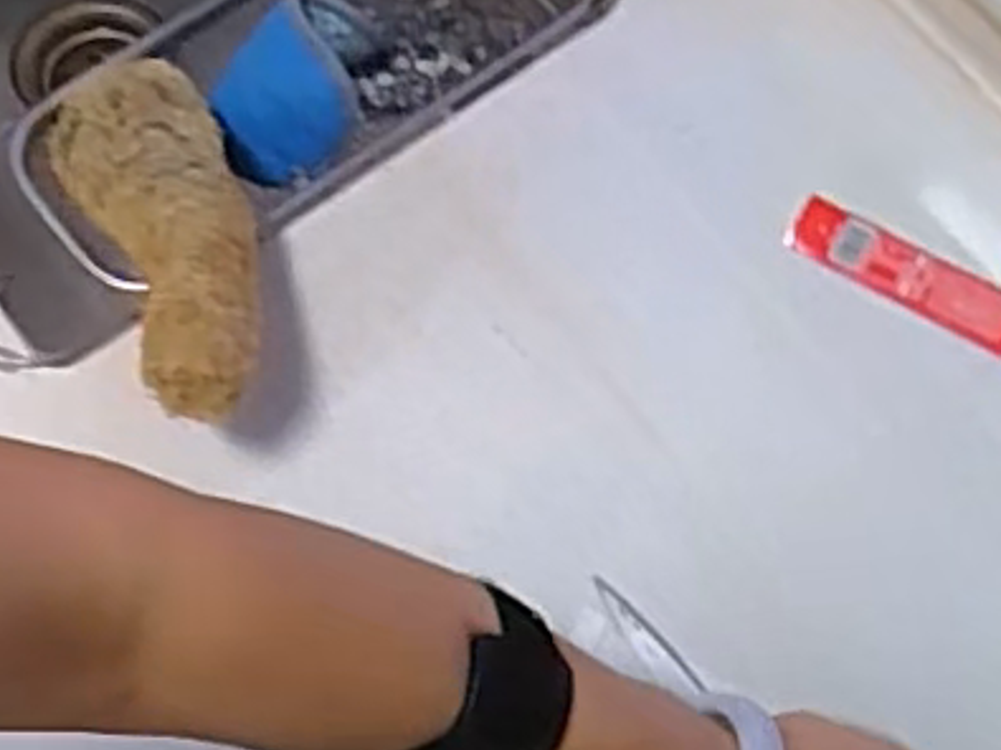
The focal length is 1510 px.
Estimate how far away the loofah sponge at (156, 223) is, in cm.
67.1
